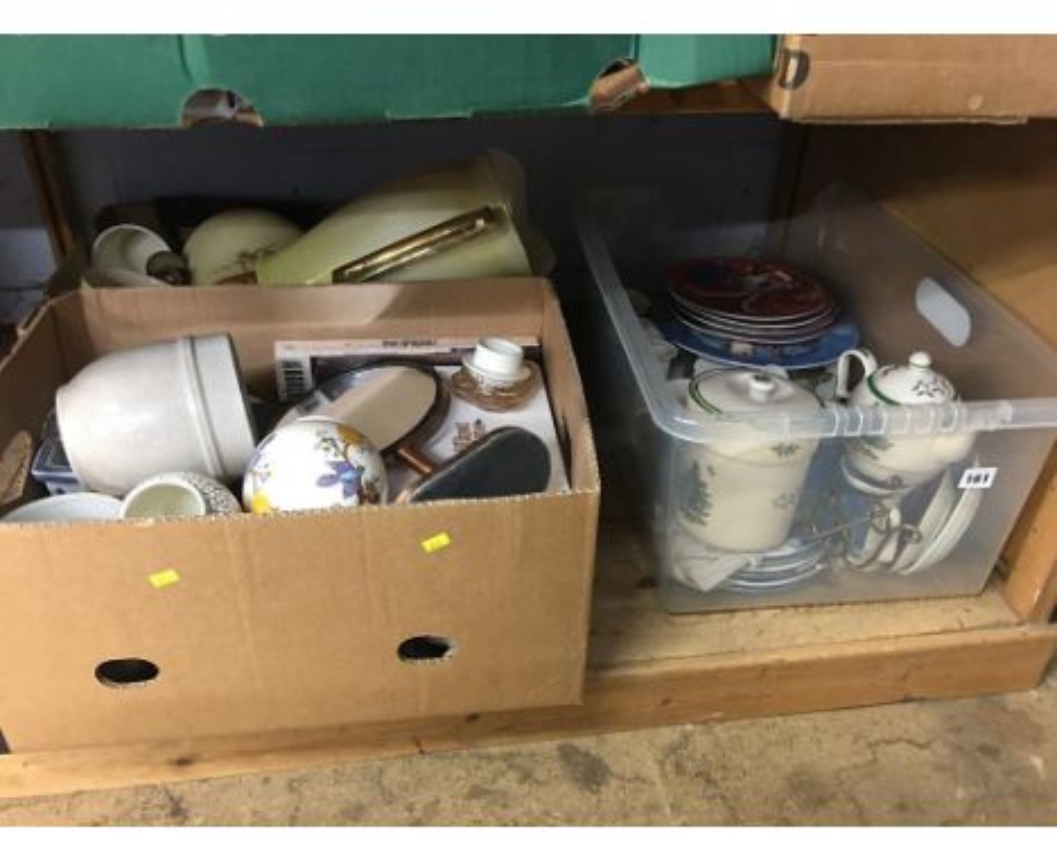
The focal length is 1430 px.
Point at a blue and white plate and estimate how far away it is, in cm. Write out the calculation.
Pixel: (762, 351)
Opposite edges: (665, 337), (857, 346)
Apparent span = √((857 - 665)² + (346 - 337)²) = 192 px
Actual span ≈ 25.0 cm
Distance from the camera = focal length · actual span / apparent span = 1430 · 25.0 / 192 = 186.2 cm
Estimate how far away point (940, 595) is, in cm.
175.6
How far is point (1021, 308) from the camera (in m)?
1.68
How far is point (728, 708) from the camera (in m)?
1.70
